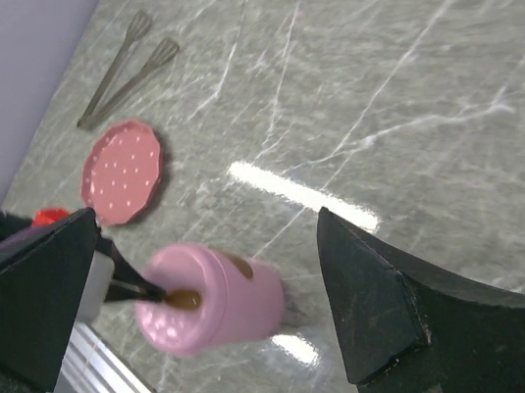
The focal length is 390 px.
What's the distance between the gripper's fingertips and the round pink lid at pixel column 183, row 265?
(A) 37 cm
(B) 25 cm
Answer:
B
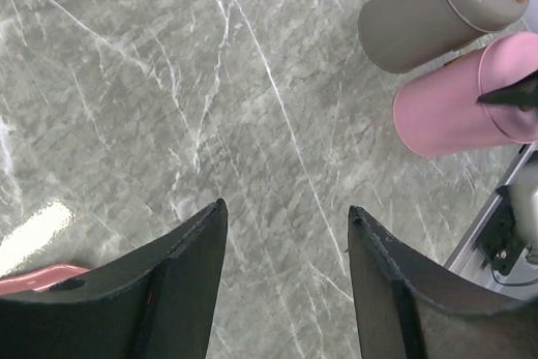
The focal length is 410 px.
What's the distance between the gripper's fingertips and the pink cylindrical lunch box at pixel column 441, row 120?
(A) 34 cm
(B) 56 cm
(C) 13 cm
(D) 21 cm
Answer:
A
